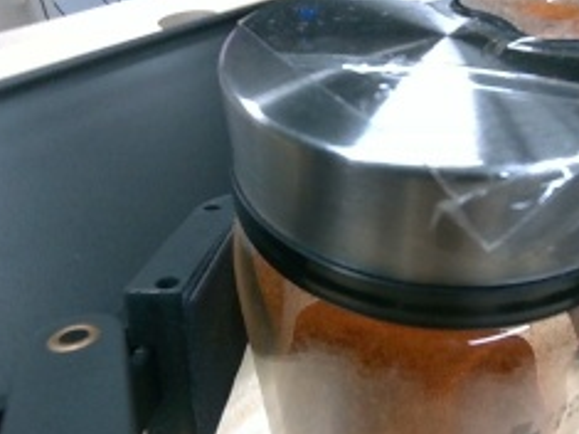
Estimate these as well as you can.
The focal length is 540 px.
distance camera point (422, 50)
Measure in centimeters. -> Somewhere near 6.7cm.
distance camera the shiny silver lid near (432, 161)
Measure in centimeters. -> Somewhere near 5.1cm.
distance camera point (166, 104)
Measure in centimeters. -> Somewhere near 34.8cm.
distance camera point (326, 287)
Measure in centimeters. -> Somewhere near 6.3cm.
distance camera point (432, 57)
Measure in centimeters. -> Somewhere near 6.5cm.
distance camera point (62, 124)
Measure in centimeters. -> Somewhere near 33.9cm.
